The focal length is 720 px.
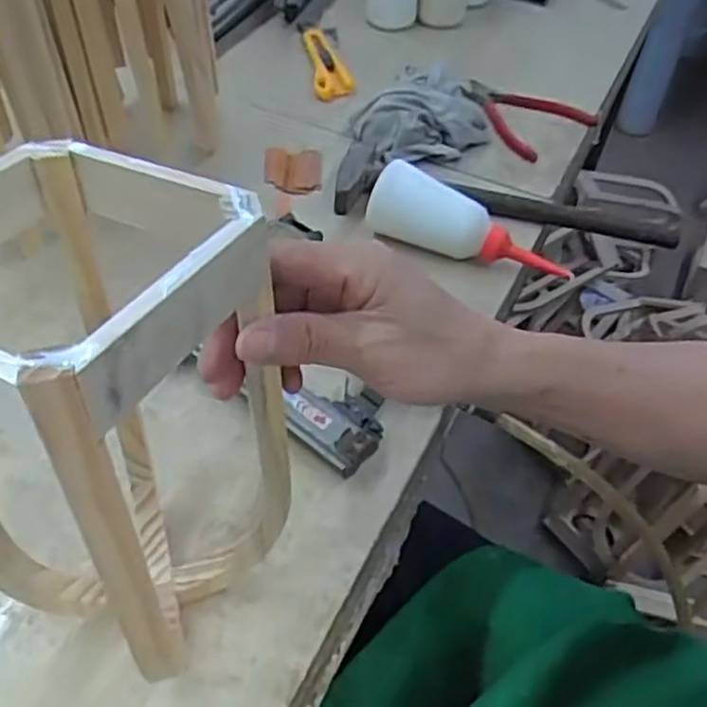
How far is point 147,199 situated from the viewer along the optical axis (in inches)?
12.06

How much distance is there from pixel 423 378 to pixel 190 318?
0.337ft

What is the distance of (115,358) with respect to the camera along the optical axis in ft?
0.72

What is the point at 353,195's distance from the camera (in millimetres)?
649

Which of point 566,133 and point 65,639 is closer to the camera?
point 65,639

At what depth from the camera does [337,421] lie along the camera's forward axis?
48.6 cm

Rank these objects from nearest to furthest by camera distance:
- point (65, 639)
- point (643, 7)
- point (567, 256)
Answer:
point (65, 639) < point (643, 7) < point (567, 256)

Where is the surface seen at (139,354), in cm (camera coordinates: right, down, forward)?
(-6.8, 0.0, 23.0)

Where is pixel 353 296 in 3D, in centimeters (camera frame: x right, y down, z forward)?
(0.0, -2.4, 30.1)

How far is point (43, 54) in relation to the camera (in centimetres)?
57.3

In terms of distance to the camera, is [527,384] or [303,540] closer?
[527,384]

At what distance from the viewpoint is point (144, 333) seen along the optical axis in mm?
229

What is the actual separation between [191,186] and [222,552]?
225 mm

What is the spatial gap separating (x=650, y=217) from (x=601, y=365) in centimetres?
125.2

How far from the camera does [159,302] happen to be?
0.23 meters

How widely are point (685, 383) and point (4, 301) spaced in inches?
19.14

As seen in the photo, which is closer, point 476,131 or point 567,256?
point 476,131

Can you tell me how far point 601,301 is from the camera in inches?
60.08

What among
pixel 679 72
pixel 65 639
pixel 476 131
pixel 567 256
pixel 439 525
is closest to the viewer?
pixel 65 639

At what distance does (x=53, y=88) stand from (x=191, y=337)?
0.43 meters

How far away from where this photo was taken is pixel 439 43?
2.948 ft

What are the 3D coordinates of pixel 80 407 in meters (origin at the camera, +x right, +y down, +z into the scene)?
(-0.081, 0.016, 0.216)

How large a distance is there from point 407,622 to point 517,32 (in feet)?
2.46
